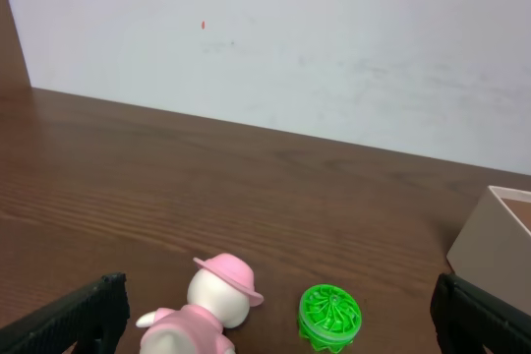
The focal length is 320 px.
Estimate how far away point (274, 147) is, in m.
0.553
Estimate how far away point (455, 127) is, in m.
0.567
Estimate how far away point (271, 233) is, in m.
0.367
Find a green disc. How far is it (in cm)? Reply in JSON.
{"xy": [329, 315], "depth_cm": 25.4}
